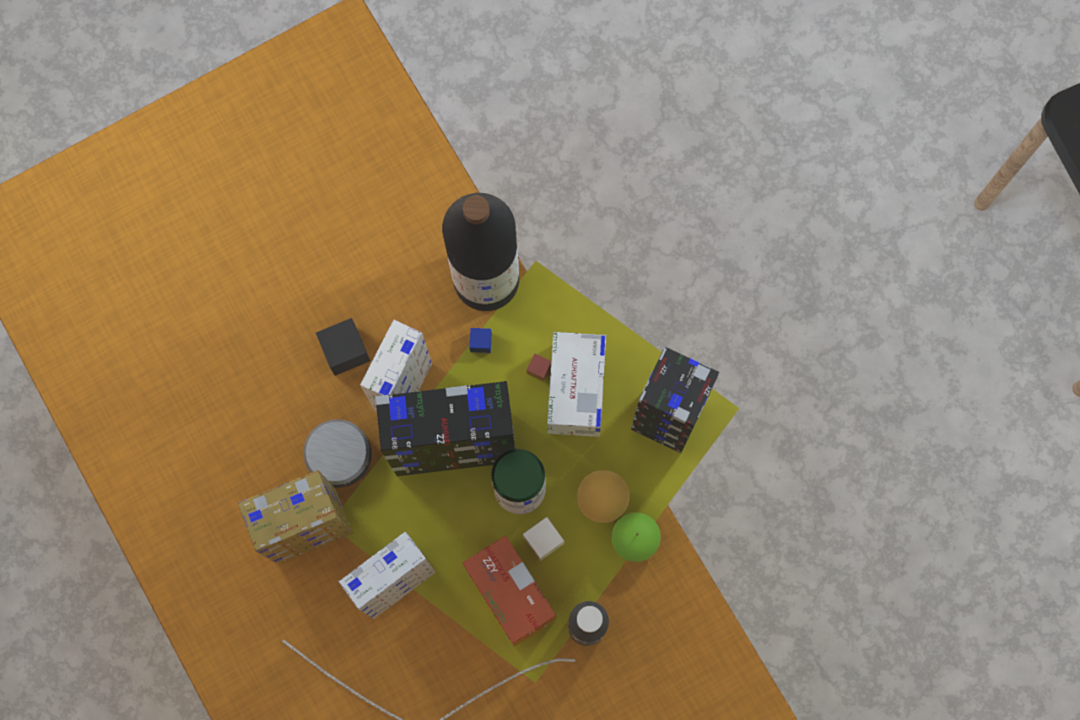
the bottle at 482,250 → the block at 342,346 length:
0.28 m.
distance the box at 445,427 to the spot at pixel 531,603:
0.25 m.
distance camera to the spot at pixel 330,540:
2.11 m.
